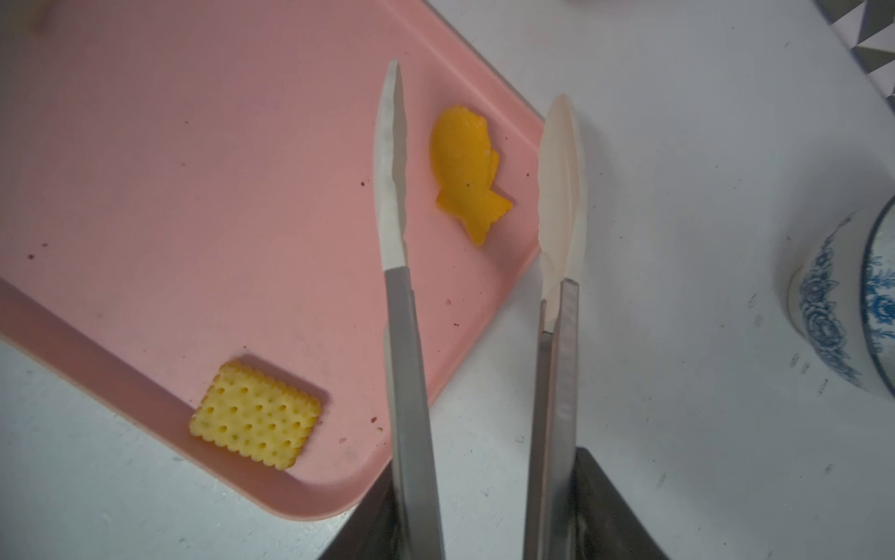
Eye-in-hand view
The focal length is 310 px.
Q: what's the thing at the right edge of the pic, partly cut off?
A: a white cup with a blue floral pattern
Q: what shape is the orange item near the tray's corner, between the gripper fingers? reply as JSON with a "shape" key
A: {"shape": "fish"}
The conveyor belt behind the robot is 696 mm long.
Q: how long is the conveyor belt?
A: 696 mm
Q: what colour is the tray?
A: The tray is pink.
Q: Which way should I jog the tool to line it up with the square cracker @ (255, 416), left or right?
A: left
